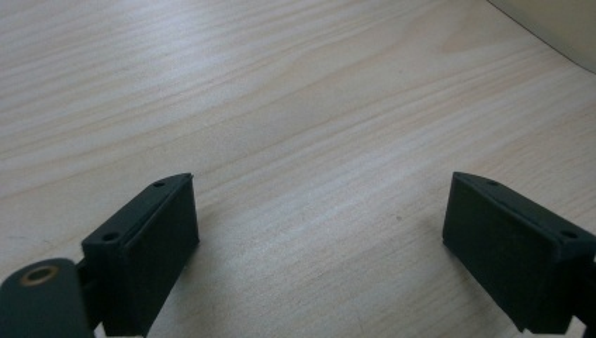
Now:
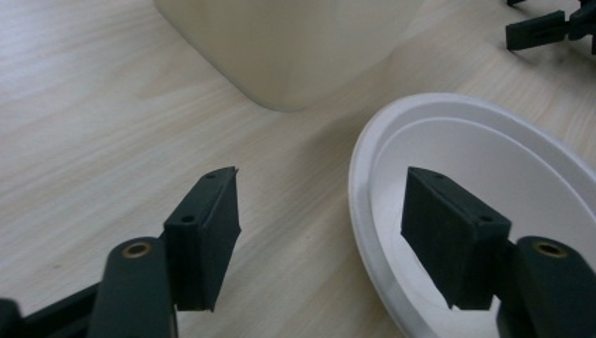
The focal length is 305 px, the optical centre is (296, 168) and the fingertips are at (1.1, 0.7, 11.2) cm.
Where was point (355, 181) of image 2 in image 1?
out of view
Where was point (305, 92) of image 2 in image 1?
out of view
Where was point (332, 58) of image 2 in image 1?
out of view
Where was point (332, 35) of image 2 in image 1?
out of view
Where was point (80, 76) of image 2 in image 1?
[380, 25]
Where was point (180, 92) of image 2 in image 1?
[486, 48]
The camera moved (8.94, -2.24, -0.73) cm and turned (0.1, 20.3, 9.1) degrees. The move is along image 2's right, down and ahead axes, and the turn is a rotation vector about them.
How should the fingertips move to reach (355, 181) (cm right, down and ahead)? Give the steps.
Same point in image 1: out of view, so can't triangulate
Depth by eye ≈ 12.3 cm
Right of the camera = (x − centre x) × depth / focal length = (355 − 296) × 12.3 / 305 = 2.4 cm
Down from the camera = (y − centre y) × depth / focal length = (181 − 168) × 12.3 / 305 = 0.5 cm
Offset = (right, down, depth) − fingertips = (2.4, 0.5, 12.3) − (1.1, 0.7, 11.2) = (1.3, -0.2, 1.1) cm
Would the fingertips close on that exact spot? maybe
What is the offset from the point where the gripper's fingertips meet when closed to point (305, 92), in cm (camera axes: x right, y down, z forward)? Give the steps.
Same point in image 1: out of view, so can't triangulate
Depth by eye ≈ 17.0 cm
Right of the camera = (x − centre x) × depth / focal length = (305 − 296) × 17.0 / 305 = 0.5 cm
Down from the camera = (y − centre y) × depth / focal length = (92 − 168) × 17.0 / 305 = -4.2 cm
Offset = (right, down, depth) − fingertips = (0.5, -4.2, 17.0) − (1.1, 0.7, 11.2) = (-0.6, -4.9, 5.8) cm
Would the fingertips close on that exact spot? no
